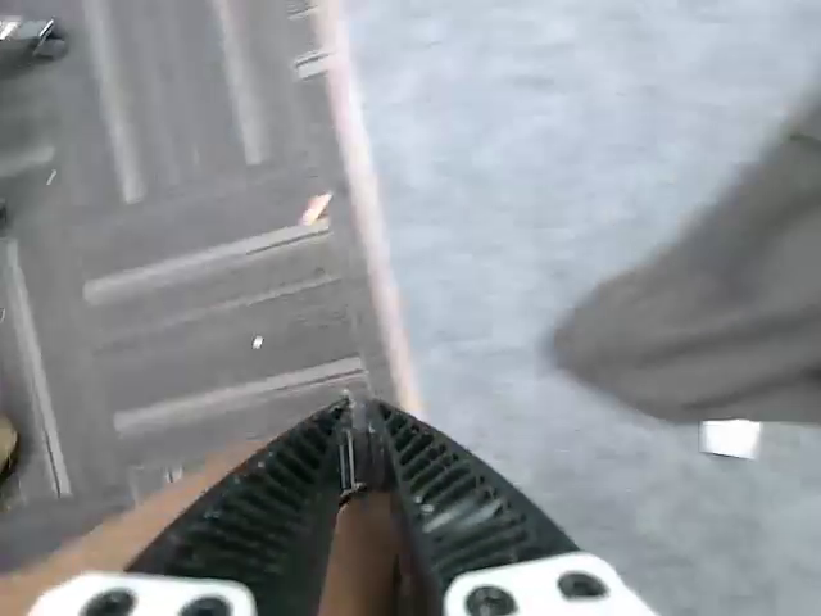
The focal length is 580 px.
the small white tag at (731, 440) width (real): 1.3 centimetres.
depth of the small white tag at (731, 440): 21.5 centimetres.
